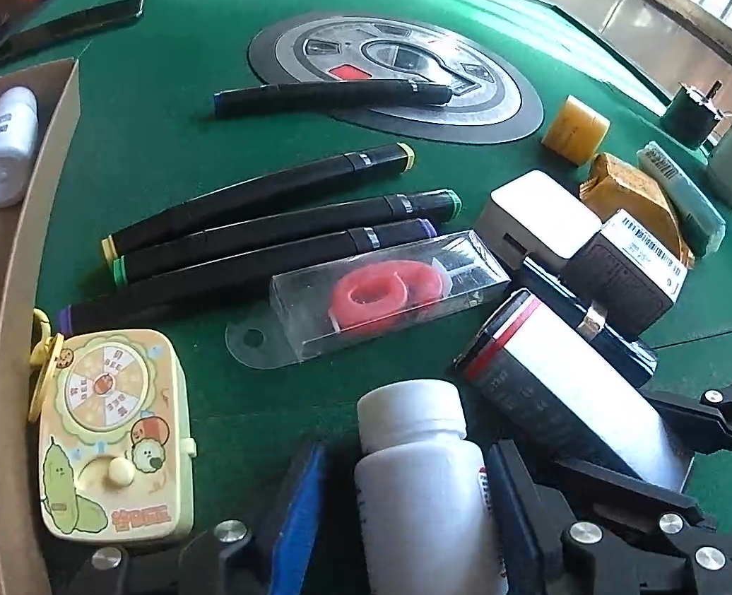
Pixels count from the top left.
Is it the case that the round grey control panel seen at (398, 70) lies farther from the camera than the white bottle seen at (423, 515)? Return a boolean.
true
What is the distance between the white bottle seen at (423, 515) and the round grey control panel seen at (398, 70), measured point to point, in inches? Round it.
My estimate is 12 in.
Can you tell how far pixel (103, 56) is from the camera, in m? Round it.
0.26 m.
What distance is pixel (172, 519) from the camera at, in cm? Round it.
9 cm, roughly.
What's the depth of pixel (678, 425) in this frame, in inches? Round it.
I'd say 5 in.
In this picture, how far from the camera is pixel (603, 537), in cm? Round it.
Roughly 6 cm from the viewpoint.
